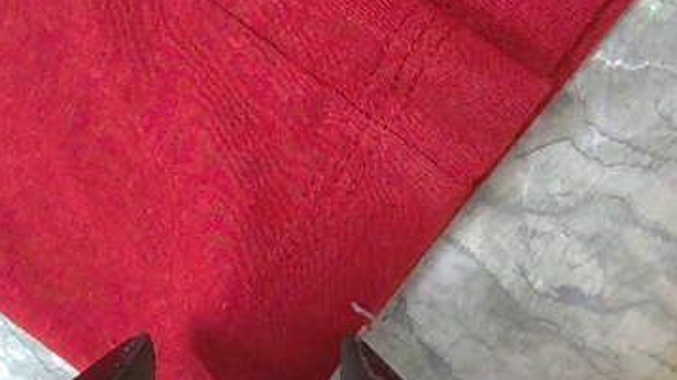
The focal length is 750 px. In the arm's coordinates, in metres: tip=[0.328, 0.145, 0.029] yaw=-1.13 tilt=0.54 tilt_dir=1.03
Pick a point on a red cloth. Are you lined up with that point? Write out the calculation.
Red cloth: at (173, 76)
Spot straight below the gripper: (266, 322)
Error right in the picture: about -0.019 m
Error up in the picture: about 0.051 m
Picture right, in the arm's axes = (cos(yaw), sin(yaw)) = (cos(-1.13), sin(-1.13)) = (0.427, -0.904)
Picture up, in the arm's axes = (-sin(yaw), cos(yaw)) = (0.904, 0.427)
Move = error right * picture right + error up * picture up = -0.019 * (0.427, -0.904) + 0.051 * (0.904, 0.427) = (0.038, 0.039) m
Target = tip + move = (0.328, 0.145) + (0.038, 0.039) = (0.366, 0.184) m
Distance to move = sqrt(0.038^2 + 0.039^2) = 0.054 m
Lined up (within 0.02 m)? 0.054 >= 0.02, so no
